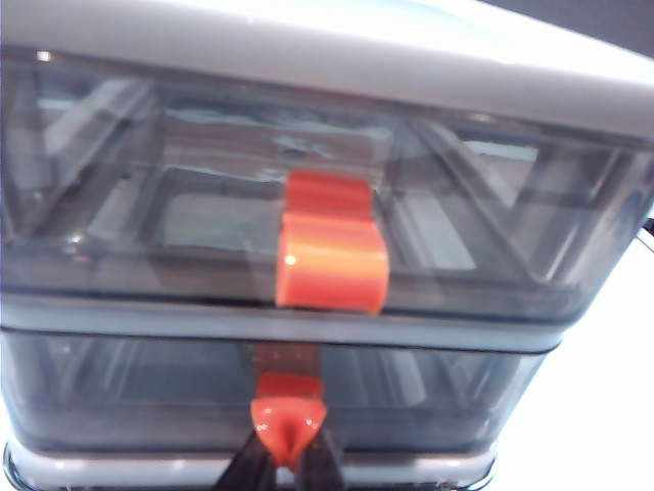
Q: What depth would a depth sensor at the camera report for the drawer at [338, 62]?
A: 6.8 cm
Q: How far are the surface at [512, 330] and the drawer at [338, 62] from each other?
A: 7.0 cm
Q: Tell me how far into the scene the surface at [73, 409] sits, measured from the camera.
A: 10.4 cm
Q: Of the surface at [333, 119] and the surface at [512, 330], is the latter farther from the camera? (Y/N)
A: Y
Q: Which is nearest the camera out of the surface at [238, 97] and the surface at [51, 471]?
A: the surface at [238, 97]
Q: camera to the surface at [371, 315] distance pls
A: 9.7 cm
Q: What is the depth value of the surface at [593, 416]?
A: 22.7 cm
